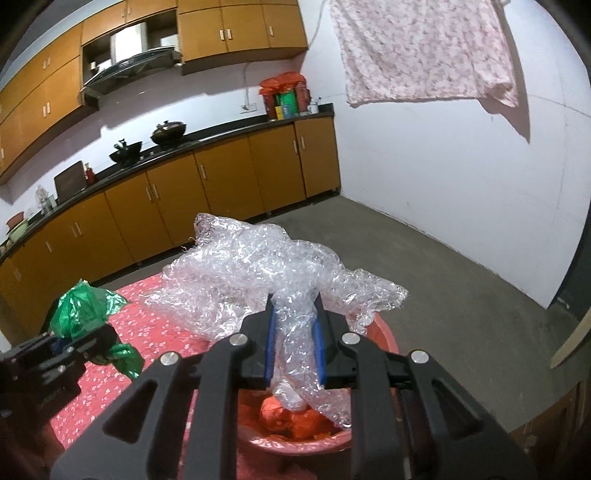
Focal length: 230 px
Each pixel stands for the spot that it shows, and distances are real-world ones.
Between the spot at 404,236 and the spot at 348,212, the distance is 0.5 m.
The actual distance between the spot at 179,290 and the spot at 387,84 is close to 1.4 m.
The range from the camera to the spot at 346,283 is 0.1 m.
